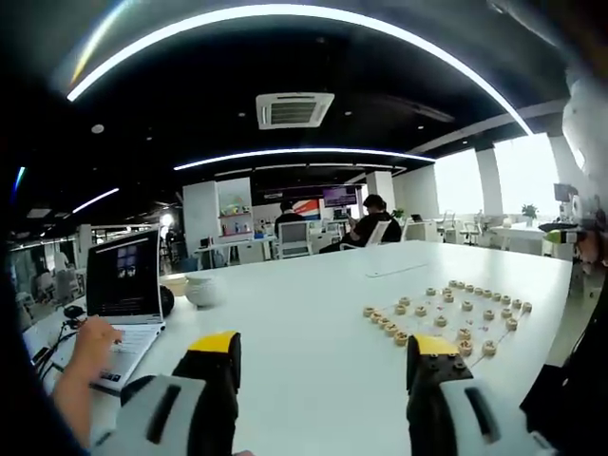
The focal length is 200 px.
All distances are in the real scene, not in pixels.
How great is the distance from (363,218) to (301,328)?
189.9cm

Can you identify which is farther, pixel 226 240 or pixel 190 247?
pixel 190 247

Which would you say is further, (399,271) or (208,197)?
(208,197)

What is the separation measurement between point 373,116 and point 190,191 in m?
4.661

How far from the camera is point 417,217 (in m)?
4.078

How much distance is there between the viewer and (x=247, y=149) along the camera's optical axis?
3.533 m

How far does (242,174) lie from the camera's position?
4949mm

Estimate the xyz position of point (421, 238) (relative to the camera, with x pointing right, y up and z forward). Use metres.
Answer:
(2.128, 0.121, 3.759)

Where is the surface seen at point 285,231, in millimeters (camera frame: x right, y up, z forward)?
(-472, 192, 2831)

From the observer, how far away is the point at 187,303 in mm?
524

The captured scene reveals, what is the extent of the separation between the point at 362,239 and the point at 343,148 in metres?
2.880

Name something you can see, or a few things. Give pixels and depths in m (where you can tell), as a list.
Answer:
- white bowl (201, 290): 0.484 m
- open laptop (123, 285)
- white table (304, 304): 0.493 m

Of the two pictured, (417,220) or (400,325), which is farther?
(417,220)

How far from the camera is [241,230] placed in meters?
3.812

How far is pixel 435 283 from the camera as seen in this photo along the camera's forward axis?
1.644 ft

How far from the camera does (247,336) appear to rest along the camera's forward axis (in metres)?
0.347

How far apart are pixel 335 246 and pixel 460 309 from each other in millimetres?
2036

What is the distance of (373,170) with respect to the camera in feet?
18.734
